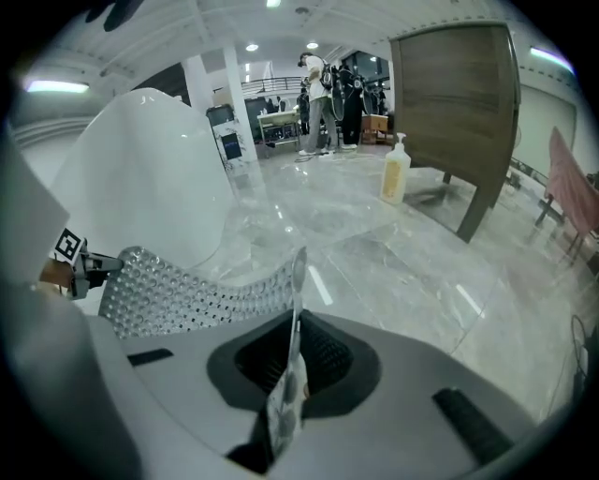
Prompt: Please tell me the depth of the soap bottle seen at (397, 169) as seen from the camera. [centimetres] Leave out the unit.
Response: 48.2

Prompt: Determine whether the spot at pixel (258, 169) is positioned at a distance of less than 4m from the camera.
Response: Yes

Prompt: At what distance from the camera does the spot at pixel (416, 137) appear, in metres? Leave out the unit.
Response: 0.386

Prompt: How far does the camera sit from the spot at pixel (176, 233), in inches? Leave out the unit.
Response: 14.1

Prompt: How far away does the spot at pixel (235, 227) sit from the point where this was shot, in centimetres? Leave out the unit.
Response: 59.7

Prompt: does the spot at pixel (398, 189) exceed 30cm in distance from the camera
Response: Yes

